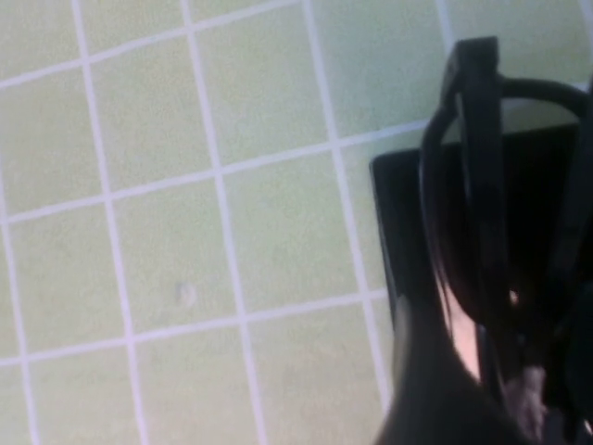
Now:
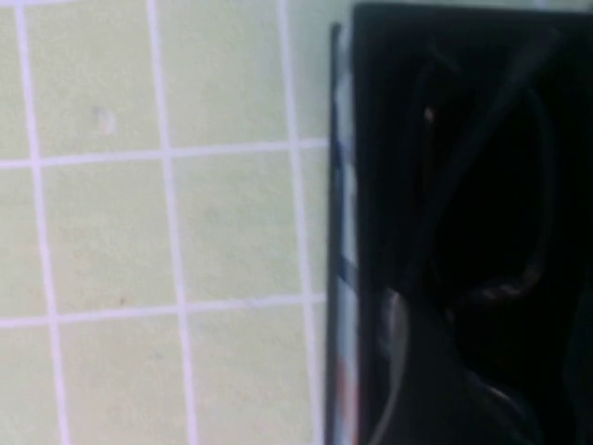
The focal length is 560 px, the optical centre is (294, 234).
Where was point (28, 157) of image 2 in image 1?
[123, 332]
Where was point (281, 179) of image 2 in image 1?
[355, 331]
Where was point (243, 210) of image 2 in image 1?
[320, 366]
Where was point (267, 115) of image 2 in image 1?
[334, 268]
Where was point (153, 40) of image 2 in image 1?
[222, 213]
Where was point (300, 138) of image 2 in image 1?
[370, 288]
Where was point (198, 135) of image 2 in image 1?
[270, 296]
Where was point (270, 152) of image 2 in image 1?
[341, 305]
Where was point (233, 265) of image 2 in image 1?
[316, 424]
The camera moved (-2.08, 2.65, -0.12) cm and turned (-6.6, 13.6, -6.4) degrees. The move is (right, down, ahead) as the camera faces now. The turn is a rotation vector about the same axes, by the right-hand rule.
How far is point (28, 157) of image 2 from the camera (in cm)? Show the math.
Match in image 1: (123, 332)
Lens distortion: small
Corrected for the turn = (123, 332) rotated by (6.6, -13.6, 6.4) degrees = (-41, 244)
Disparity in y = 244 - 157 = 87 px
Pixels from centre = 244 - 234 = 10 px
Depth = (focal length · move down - pixels from centre · move ahead) / disparity = (560 · 2.65 - 10 · (-0.12)) / 87 = (1484 - (-1.2)) / 87 = 1485.2 / 87 = 17.1 cm
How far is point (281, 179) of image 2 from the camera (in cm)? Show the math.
Match in image 1: (355, 331)
Lens distortion: small
Corrected for the turn = (355, 331) rotated by (6.6, -13.6, 6.4) degrees = (214, 264)
Disparity in y = 264 - 179 = 85 px
Pixels from centre = 264 - 234 = 30 px
Depth = (focal length · move down - pixels from centre · move ahead) / disparity = (560 · 2.65 - 30 · (-0.12)) / 85 = (1484 - (-3.6)) / 85 = 1487.6 / 85 = 17.5 cm
